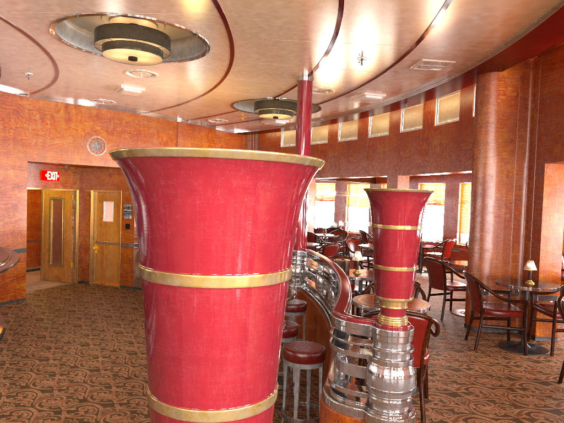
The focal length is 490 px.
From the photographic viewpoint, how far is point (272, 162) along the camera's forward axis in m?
0.76

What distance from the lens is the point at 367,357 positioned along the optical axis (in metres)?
2.79

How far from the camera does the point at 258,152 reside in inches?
28.8

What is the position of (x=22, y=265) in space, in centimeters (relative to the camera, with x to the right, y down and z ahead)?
(-454, 82, 855)

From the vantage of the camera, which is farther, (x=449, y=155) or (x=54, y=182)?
(x=54, y=182)

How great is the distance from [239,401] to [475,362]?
4591 millimetres

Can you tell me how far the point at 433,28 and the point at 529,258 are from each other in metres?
2.99

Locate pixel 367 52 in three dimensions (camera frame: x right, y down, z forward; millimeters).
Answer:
(943, -1843, 5415)

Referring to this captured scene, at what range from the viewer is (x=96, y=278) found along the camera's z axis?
10397 millimetres

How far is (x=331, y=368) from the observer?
318 cm

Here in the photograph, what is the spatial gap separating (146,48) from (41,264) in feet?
23.7

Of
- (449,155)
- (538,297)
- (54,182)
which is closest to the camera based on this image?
(538,297)

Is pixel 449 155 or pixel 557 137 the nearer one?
pixel 557 137

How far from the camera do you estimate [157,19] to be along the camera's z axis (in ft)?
15.2

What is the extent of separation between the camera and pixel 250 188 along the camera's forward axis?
0.76 metres

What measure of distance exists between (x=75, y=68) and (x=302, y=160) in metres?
6.69

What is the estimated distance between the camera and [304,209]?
6.64 metres

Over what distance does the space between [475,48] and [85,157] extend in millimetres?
7046

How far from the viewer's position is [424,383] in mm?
3873

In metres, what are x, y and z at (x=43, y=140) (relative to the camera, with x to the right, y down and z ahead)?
(-4.25, -1.38, 8.69)

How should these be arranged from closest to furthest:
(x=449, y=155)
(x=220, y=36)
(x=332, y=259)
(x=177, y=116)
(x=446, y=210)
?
(x=220, y=36), (x=332, y=259), (x=449, y=155), (x=177, y=116), (x=446, y=210)

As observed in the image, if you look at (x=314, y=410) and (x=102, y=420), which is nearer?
(x=102, y=420)

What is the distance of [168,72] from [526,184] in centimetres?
482
